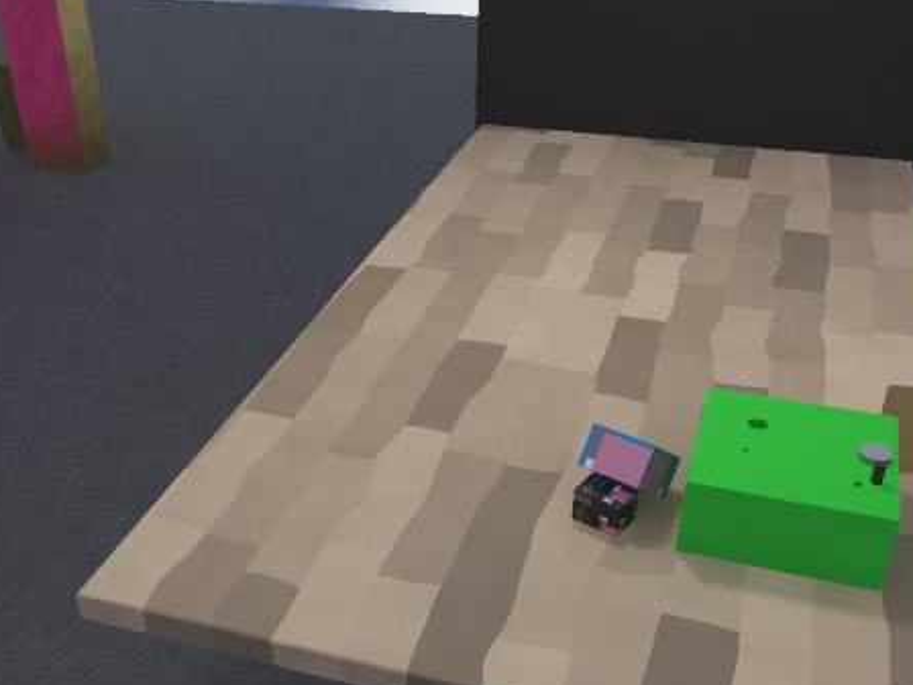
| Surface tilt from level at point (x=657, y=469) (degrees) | 89 |
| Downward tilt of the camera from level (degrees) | 29 |
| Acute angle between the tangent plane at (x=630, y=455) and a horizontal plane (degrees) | 52 |
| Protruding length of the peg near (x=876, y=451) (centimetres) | 0.7 |
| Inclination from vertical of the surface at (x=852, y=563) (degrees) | 0 |
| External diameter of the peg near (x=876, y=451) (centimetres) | 2.7 |
